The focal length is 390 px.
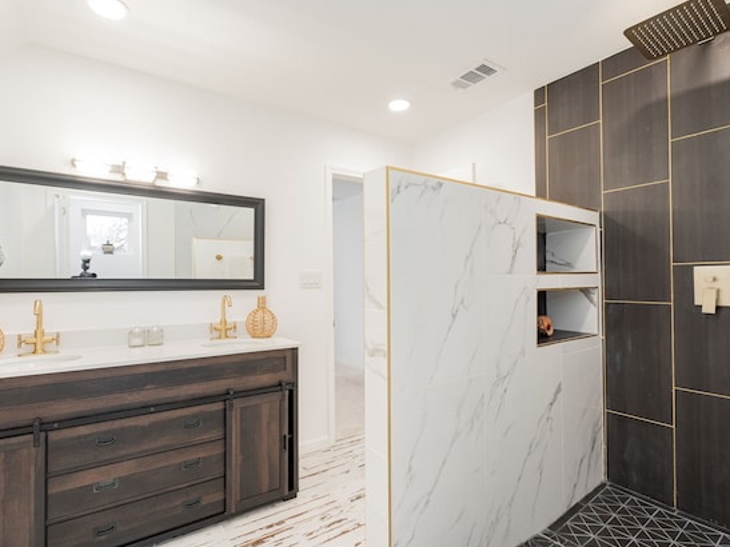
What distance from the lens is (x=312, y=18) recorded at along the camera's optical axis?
2020 mm

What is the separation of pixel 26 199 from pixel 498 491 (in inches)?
113

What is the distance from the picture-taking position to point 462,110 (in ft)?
10.5

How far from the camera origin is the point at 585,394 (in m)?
2.40

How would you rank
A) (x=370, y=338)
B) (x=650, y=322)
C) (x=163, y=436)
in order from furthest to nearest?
(x=650, y=322) > (x=163, y=436) > (x=370, y=338)

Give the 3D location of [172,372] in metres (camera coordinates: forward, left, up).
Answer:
(1.99, 1.00, -0.52)

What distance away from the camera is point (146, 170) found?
2412 mm

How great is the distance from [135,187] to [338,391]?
11.0ft

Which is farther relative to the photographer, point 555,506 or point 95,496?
point 555,506

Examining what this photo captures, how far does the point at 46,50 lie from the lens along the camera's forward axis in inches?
85.0

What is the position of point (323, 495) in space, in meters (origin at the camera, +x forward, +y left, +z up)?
(2.44, 0.26, -1.40)

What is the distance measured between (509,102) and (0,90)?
128 inches

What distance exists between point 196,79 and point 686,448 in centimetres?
367

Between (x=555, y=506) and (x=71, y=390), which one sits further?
(x=555, y=506)

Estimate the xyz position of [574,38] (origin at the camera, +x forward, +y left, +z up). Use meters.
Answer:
(2.27, -1.18, 1.34)

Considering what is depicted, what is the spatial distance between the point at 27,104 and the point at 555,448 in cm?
347

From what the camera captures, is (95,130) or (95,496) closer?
(95,496)

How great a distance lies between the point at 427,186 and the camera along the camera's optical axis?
1636 millimetres

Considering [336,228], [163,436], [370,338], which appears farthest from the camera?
[336,228]

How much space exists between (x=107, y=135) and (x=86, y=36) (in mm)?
512

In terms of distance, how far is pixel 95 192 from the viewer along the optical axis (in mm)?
2255

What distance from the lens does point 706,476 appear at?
211cm

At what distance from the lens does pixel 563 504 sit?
221 cm
